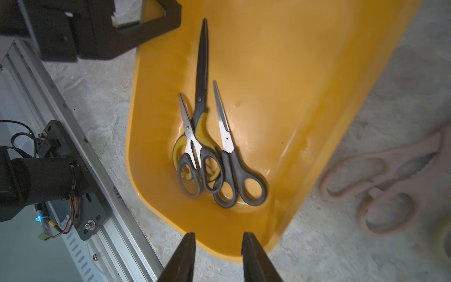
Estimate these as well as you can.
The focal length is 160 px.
### Please find the distance between the black-handled scissors @ column 237, row 172 and the gripper's fingertips.
approx. 9.2 cm

### How much more forward travel do the fingers need to be level with the pink scissors @ column 397, row 159?
approx. 7.2 cm

### How far to the left or right of where the gripper is pointing is the pink scissors @ column 397, row 159?
right by 17.2 cm

